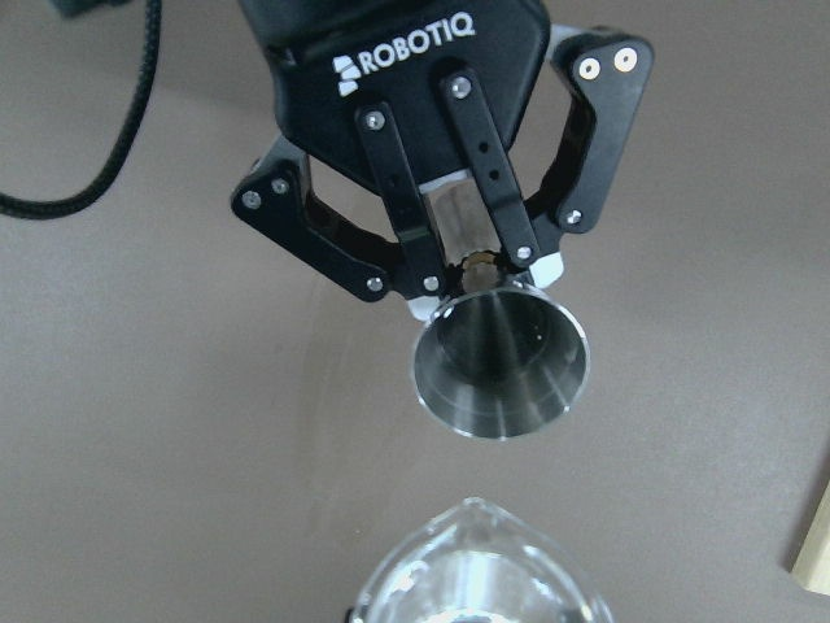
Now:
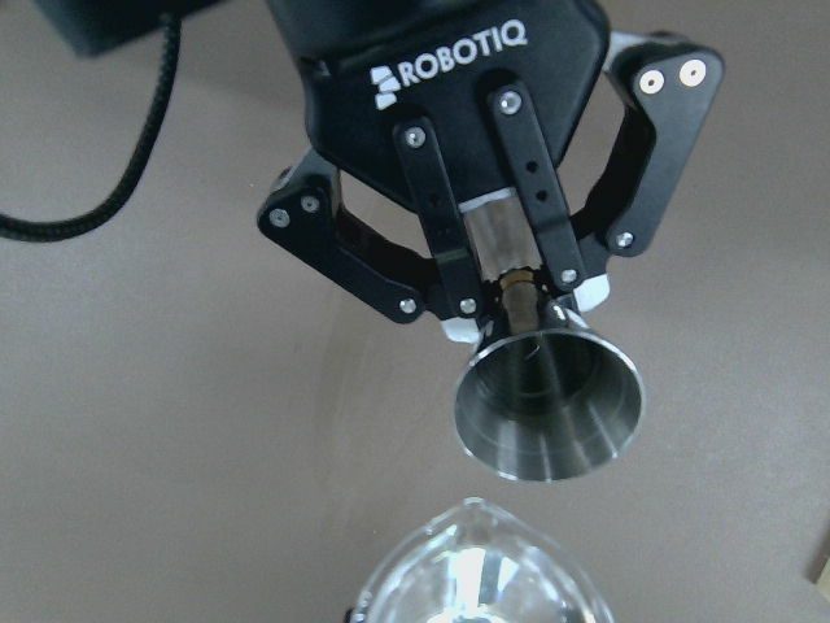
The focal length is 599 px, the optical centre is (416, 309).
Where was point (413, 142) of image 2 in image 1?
[373, 125]
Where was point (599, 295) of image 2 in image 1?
[554, 273]
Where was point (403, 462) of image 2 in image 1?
[385, 460]
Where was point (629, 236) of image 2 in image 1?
[577, 214]
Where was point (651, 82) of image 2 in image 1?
[589, 68]
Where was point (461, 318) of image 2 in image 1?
[425, 297]
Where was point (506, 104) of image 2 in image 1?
[457, 89]
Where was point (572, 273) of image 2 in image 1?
[527, 250]
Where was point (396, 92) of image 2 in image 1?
[357, 80]
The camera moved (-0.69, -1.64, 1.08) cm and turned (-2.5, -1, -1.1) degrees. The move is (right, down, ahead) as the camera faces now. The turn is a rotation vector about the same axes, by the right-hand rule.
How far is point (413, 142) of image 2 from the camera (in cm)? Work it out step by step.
Same point in image 1: (373, 125)
Lens distortion: small
Without the rotation = (373, 125) rotated by (2.5, 1, 1.1) degrees = (387, 95)
Shift in y = 95 - 142 = -47 px
Pixels from centre = 95 - 309 = -214 px
Depth = (focal length * move down - pixels from centre * move ahead) / shift = (599 * (-1.64) - (-214) * 1.08) / (-47) = (-982.36 - (-231.12)) / (-47) = -751.24 / (-47) = 16.0 cm
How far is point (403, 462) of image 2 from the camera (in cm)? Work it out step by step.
Same point in image 1: (385, 460)
Lens distortion: small
Without the rotation = (385, 460) rotated by (2.5, 1, 1.1) degrees = (393, 432)
Shift in y = 432 - 462 = -30 px
Pixels from centre = 432 - 309 = 123 px
Depth = (focal length * move down - pixels from centre * move ahead) / shift = (599 * (-1.64) - 123 * 1.08) / (-30) = (-982.36 - 132.84) / (-30) = -1115.2 / (-30) = 37.2 cm
